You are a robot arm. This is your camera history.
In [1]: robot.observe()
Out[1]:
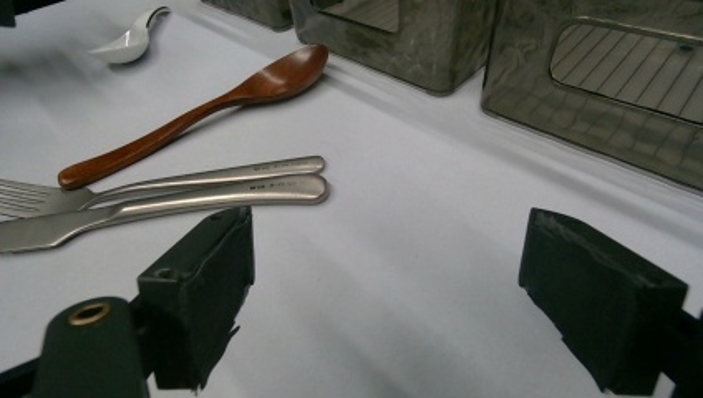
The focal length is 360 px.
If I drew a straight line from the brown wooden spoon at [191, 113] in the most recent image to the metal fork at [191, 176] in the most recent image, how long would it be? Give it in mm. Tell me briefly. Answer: That's roughly 51 mm.
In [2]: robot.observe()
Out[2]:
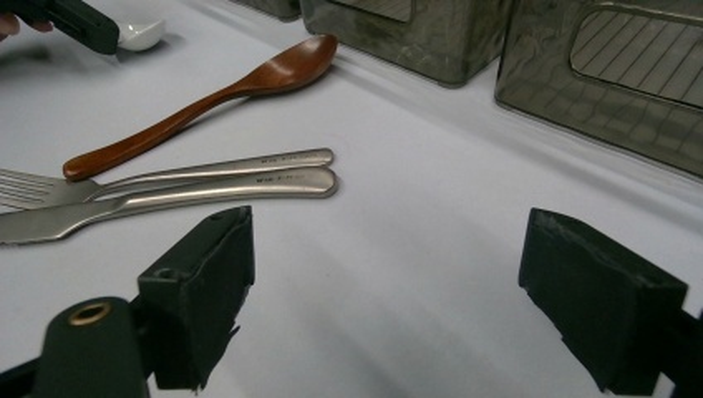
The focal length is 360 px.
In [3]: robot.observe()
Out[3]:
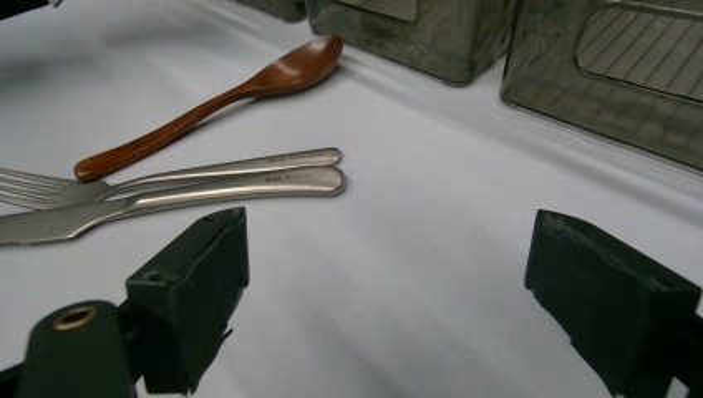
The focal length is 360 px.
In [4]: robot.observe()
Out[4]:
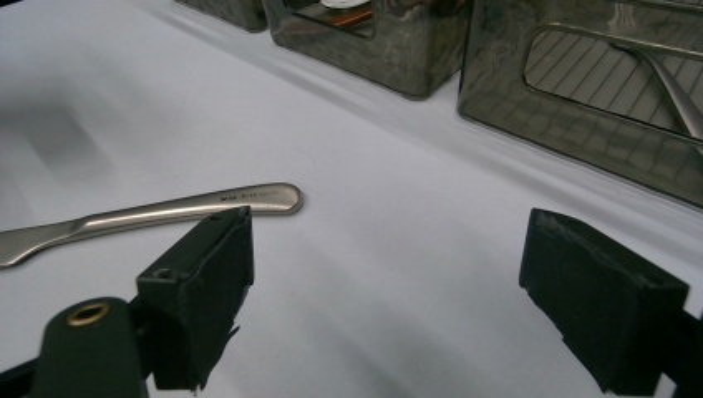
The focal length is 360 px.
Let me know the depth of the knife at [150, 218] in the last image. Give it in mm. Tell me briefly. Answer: The depth is 178 mm.
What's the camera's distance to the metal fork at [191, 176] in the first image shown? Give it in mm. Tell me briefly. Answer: The camera is 199 mm from the metal fork at [191, 176] in the first image shown.
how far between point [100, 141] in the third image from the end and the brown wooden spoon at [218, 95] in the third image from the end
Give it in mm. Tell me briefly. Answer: Around 84 mm.
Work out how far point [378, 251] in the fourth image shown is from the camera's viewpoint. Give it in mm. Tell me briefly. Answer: Depth: 158 mm.
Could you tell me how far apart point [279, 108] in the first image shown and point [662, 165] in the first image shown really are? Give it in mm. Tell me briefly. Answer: Approximately 209 mm.
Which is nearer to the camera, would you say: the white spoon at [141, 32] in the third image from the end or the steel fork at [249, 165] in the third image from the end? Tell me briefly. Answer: That would be the steel fork.
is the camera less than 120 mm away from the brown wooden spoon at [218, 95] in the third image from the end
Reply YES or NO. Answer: NO
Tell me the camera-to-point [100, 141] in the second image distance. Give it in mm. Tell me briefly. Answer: Point [100, 141] in the second image sits about 231 mm away.
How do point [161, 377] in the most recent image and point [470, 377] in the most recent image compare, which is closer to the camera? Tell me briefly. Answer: Point [161, 377] in the most recent image sits closer.
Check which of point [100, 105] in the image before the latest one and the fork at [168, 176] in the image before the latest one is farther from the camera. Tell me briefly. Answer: It's point [100, 105] in the image before the latest one.
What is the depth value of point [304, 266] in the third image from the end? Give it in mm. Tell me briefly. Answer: That's 153 mm.
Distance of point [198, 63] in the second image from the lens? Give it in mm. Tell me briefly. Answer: Roughly 283 mm from the viewpoint.
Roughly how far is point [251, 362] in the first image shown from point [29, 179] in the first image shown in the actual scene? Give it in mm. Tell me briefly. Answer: Around 198 mm.
